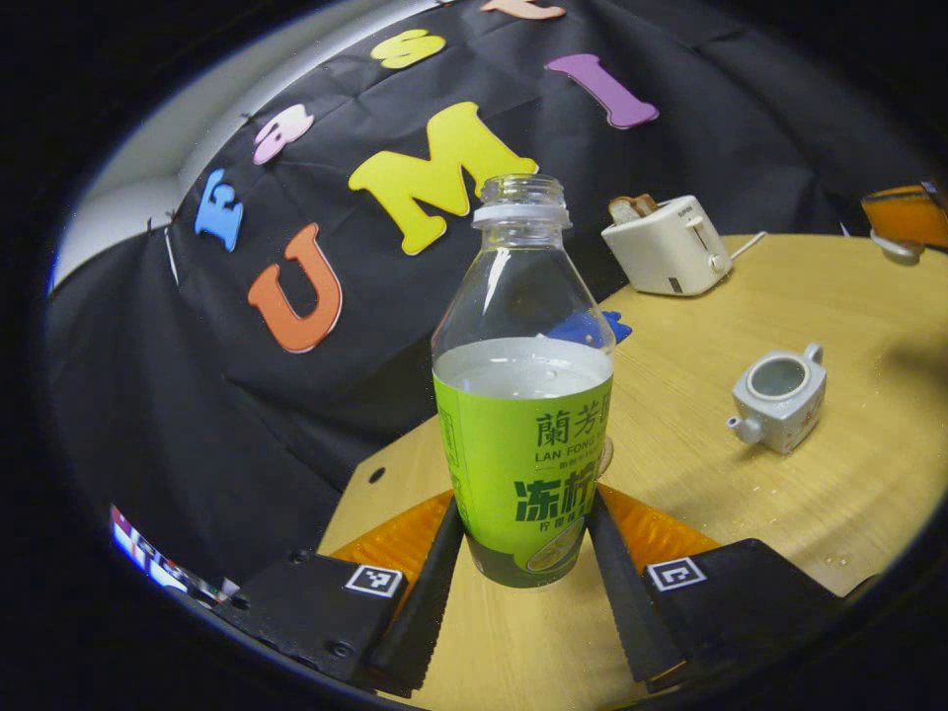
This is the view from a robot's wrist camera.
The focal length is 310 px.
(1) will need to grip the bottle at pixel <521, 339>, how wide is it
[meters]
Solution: Close to 0.053 meters.
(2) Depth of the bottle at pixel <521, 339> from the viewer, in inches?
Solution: The depth is 3.3 inches.
